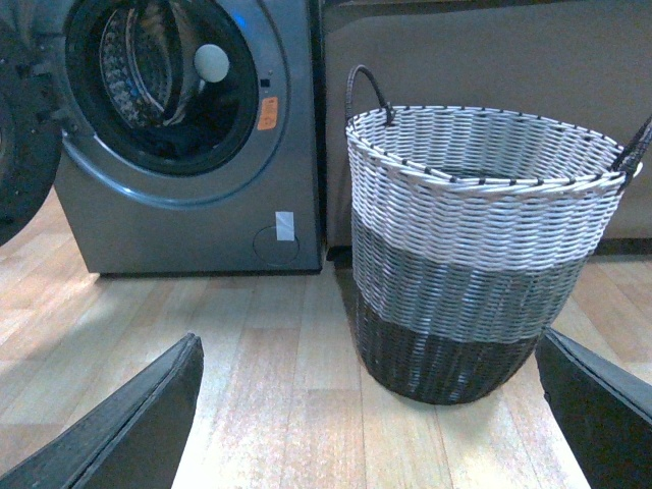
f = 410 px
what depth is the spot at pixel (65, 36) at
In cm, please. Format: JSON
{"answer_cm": 70.8}

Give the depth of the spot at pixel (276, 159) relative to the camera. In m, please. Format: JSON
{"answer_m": 0.813}

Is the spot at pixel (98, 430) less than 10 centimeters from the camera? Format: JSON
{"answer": true}

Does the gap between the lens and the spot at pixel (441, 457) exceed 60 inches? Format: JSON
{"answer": false}

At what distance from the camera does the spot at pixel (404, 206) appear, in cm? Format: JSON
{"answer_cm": 52.8}

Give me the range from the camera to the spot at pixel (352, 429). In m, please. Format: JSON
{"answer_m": 0.649}

